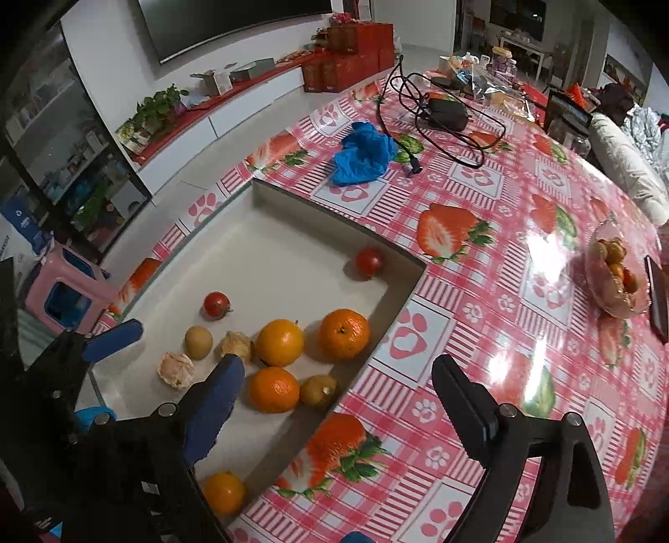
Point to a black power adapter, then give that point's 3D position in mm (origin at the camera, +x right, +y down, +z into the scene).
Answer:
(447, 111), at (176, -279, 316)

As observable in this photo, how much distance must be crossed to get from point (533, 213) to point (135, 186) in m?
1.609

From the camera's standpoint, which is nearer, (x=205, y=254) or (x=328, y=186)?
(x=205, y=254)

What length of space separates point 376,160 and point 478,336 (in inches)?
9.03

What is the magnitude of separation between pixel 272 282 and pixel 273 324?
0.061 meters

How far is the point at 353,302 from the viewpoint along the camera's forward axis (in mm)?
217

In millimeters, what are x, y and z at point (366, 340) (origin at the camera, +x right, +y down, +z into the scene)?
(21, 39, 180)

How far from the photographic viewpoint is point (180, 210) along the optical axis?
111.7 centimetres

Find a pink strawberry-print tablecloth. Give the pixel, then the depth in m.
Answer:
(480, 292), 0.212 m

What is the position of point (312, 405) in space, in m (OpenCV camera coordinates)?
(-0.017, 0.082, 0.162)

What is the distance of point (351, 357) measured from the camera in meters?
0.179

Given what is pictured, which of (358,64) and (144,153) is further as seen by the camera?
(358,64)

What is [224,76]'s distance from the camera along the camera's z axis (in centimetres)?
113.9

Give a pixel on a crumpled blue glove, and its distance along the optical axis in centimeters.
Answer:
(363, 154), 30.1 centimeters

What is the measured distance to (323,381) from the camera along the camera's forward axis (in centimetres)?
16.6

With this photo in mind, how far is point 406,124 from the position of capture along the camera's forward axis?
358 millimetres

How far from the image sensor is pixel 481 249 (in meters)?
0.233

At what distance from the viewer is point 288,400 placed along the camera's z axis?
0.157 m

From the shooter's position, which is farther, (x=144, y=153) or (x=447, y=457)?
(x=144, y=153)

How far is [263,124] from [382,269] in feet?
5.500

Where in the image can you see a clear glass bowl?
(606, 287)
